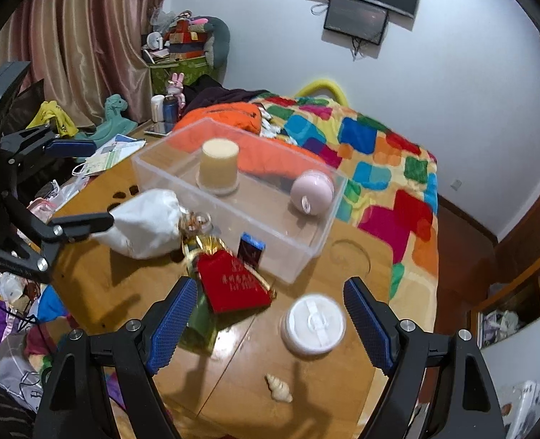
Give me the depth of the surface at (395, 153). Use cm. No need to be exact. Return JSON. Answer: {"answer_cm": 66}
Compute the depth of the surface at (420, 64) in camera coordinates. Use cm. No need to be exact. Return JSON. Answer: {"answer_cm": 95}
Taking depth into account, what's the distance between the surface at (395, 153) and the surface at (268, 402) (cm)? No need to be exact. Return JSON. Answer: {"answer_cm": 79}
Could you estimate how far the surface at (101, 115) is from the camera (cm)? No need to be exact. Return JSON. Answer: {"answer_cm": 131}
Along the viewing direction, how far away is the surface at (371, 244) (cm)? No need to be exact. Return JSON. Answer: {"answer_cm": 33}
